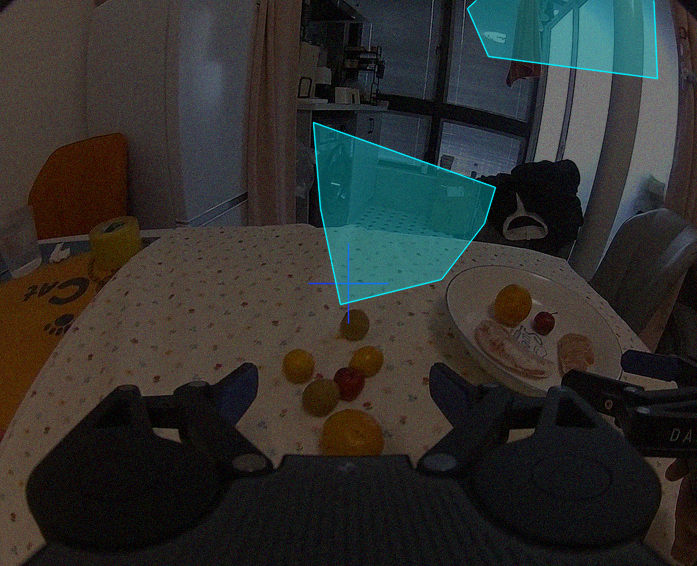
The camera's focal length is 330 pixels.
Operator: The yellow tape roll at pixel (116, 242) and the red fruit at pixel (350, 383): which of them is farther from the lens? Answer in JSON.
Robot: {"answer": "yellow tape roll"}
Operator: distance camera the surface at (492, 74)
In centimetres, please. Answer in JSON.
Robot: {"answer_cm": 197.7}
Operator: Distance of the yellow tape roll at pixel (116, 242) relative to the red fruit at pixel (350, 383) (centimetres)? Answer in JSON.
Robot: {"answer_cm": 35.7}
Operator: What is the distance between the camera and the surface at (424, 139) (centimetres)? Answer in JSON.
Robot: {"answer_cm": 250.2}
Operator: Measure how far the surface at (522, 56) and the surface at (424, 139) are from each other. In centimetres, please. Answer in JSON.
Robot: {"answer_cm": 122.4}
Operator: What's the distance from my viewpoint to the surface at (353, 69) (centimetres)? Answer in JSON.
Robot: {"answer_cm": 225.2}
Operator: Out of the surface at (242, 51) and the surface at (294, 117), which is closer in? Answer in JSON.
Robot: {"answer": "surface at (242, 51)"}
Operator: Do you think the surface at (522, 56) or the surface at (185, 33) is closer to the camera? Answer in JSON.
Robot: {"answer": "surface at (185, 33)"}
